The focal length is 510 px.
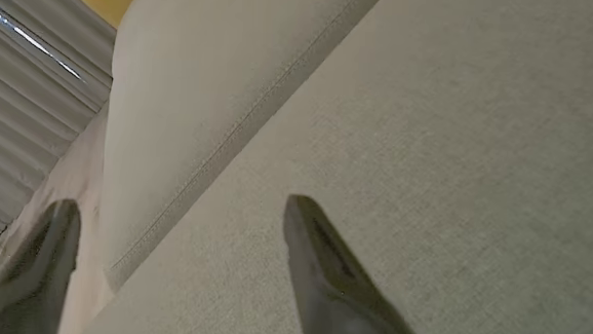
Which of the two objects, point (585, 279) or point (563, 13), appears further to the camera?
point (563, 13)

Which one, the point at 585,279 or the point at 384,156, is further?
the point at 384,156

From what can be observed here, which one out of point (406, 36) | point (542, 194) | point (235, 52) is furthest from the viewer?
point (235, 52)

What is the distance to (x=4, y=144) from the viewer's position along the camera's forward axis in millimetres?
3454

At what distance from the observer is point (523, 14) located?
28.9 cm

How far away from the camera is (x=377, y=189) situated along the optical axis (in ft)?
0.909

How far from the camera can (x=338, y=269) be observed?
0.302ft

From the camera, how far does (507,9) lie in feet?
0.990

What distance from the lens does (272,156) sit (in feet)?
1.283

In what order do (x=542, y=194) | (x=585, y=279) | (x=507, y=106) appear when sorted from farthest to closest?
1. (x=507, y=106)
2. (x=542, y=194)
3. (x=585, y=279)

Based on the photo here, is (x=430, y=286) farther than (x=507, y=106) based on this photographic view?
No

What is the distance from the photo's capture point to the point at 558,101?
23.9 cm

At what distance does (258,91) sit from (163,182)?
16.4 centimetres

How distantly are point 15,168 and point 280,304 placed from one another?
3.903 metres

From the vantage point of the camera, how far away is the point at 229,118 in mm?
609

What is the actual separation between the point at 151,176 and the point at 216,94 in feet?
0.452

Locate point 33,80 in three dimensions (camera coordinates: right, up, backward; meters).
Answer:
(-1.875, 0.632, -3.351)

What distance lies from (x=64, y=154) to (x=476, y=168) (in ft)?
12.336

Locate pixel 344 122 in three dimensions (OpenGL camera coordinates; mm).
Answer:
(29, 28, -342)

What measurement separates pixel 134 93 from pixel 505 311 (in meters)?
0.902

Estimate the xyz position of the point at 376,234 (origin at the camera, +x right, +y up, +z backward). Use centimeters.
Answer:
(3.6, -3.2, -25.6)

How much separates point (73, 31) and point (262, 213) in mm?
3478

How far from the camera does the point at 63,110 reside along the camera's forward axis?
11.457 ft
